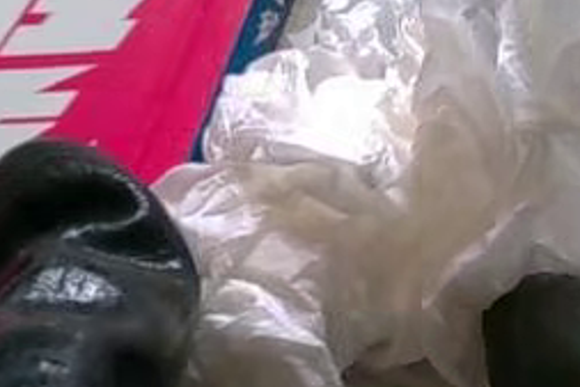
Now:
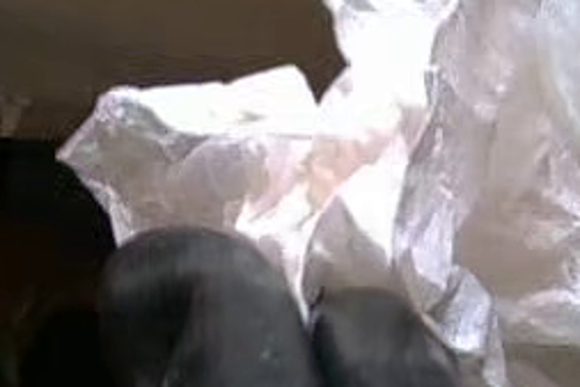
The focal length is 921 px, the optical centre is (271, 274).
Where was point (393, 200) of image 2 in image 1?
moved
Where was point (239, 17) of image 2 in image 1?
out of view
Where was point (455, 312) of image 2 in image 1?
moved
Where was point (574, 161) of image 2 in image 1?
moved
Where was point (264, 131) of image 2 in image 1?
moved
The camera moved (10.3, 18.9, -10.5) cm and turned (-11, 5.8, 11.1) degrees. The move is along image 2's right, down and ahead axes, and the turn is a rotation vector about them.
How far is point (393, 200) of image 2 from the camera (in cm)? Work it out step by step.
Match in image 1: it moved, so can't triangulate
Depth by eye ≈ 10.0 cm
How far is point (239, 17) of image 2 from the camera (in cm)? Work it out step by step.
Match in image 1: out of view, so can't triangulate
Depth by eye ≈ 27.0 cm
